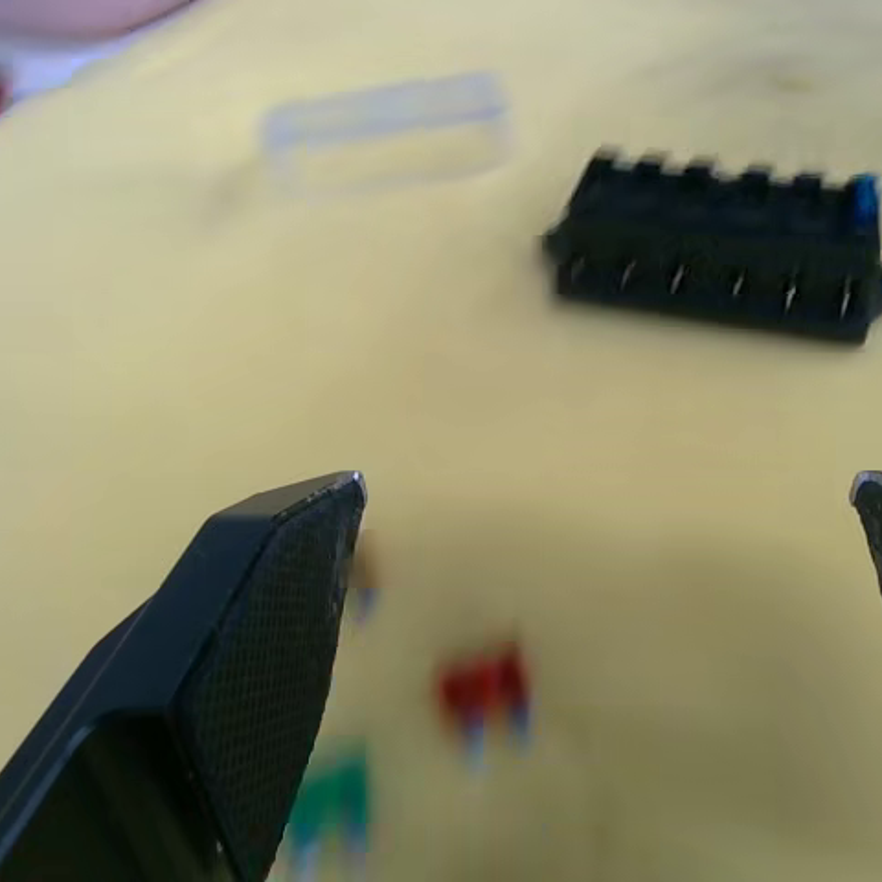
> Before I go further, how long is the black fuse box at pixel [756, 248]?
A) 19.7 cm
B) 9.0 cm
B
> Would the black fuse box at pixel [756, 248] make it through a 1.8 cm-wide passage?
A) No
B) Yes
A
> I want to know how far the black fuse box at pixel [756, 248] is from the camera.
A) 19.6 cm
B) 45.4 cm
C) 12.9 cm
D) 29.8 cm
A
